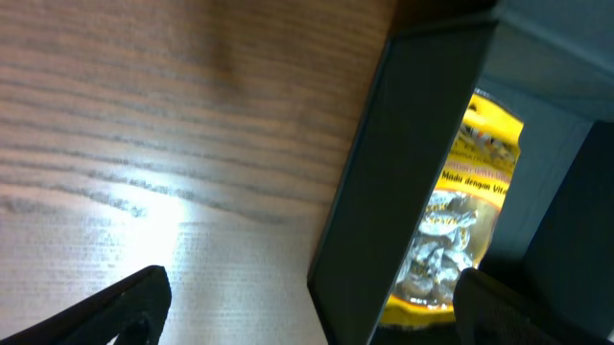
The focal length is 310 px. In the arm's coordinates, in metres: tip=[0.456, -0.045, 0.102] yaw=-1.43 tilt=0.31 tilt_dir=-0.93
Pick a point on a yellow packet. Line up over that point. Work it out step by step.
Yellow packet: pixel (451, 239)
Going straight down, the gripper lands at: (259, 174)
Offset right in the image ≈ 0.114 m
Offset up in the image ≈ -0.038 m
Image right, in the arm's axes = (cos(yaw), sin(yaw)) = (cos(-1.43), sin(-1.43)) = (0.140, -0.990)
Image up, in the arm's axes = (-sin(yaw), cos(yaw)) = (0.990, 0.140)
Move = offset right × image right + offset up × image up = 0.114 × (0.140, -0.990) + (-0.038) × (0.990, 0.140) = (-0.022, -0.118) m
Target = tip + move = (0.456, -0.045) + (-0.022, -0.118) = (0.434, -0.163) m
Length of the move = √((-0.022)² + (-0.118)²) = 0.120 m
Lined up already (within 0.02 m)? 0.120 ≥ 0.02, so no
